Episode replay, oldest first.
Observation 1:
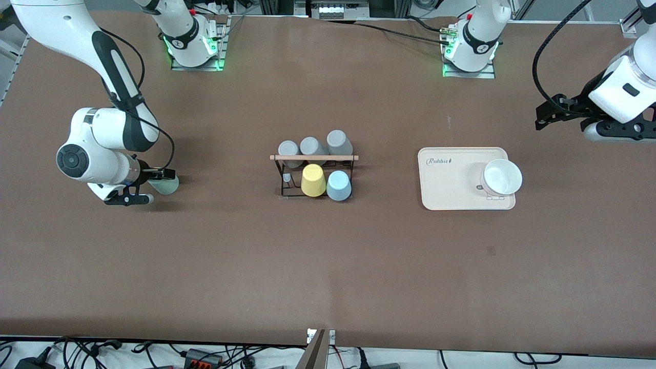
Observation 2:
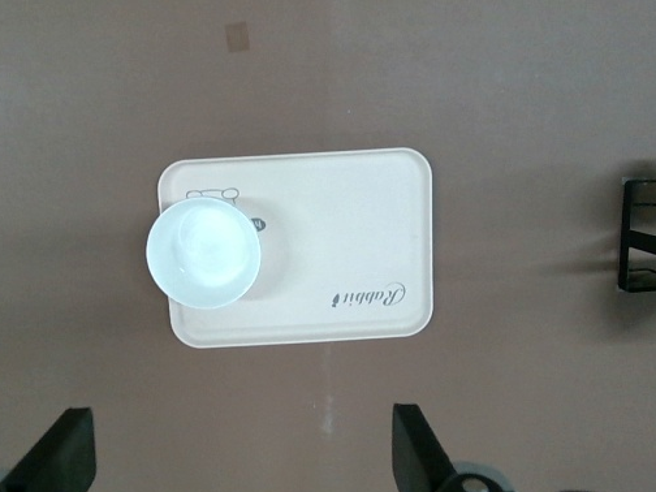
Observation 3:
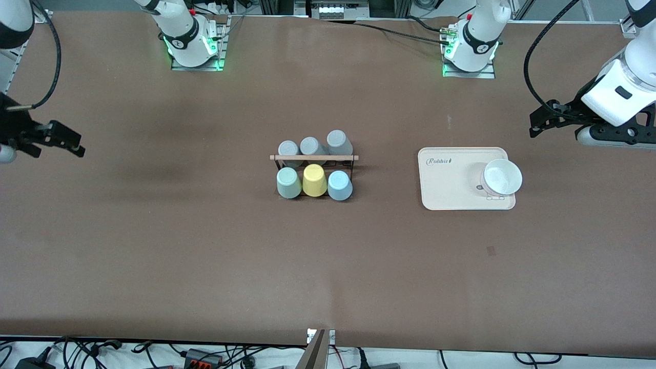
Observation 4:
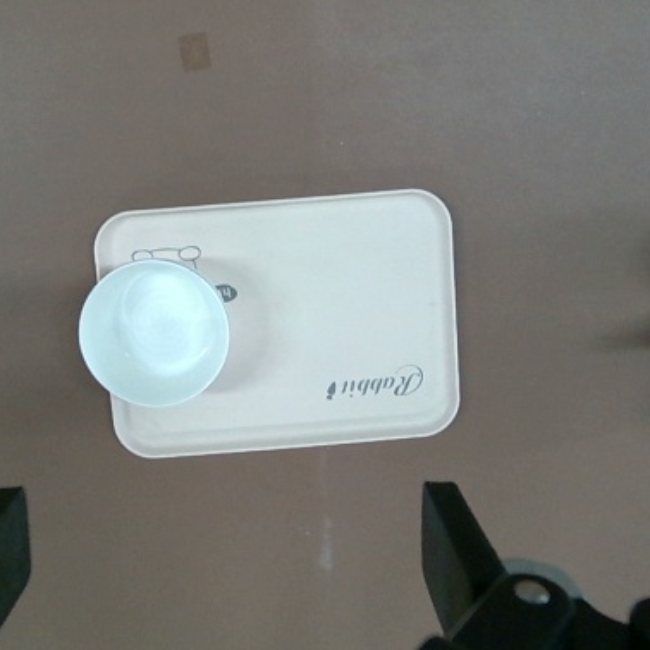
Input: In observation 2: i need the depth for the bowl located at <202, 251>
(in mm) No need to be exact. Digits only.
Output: 567
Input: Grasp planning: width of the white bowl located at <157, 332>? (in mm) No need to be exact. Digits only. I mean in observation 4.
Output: 119
